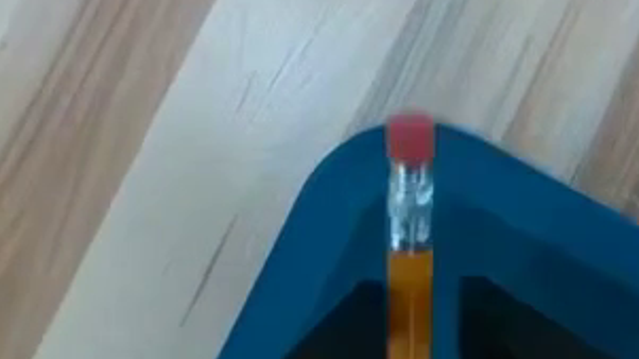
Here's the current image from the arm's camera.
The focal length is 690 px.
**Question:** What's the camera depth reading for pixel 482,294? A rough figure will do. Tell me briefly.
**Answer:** Somewhere near 98 mm.

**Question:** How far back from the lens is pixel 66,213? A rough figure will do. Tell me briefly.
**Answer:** Approximately 175 mm.

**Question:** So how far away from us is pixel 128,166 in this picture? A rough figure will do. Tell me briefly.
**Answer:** Estimated at 174 mm.

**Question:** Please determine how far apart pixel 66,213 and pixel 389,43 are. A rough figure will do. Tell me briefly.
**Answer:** 91 mm or so.

